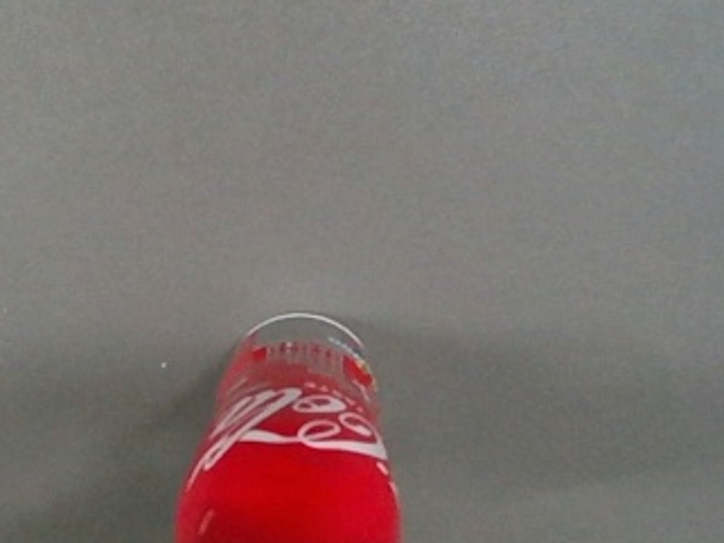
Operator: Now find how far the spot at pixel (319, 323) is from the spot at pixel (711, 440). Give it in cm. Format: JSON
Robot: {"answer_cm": 14.1}
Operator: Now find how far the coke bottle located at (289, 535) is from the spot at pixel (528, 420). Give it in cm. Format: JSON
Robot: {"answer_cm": 16.0}
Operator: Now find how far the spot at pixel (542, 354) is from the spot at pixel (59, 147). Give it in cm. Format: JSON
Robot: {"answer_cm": 17.3}
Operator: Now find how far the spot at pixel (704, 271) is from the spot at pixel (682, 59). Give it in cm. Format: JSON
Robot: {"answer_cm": 6.9}
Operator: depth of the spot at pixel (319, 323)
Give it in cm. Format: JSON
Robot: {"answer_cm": 28.3}
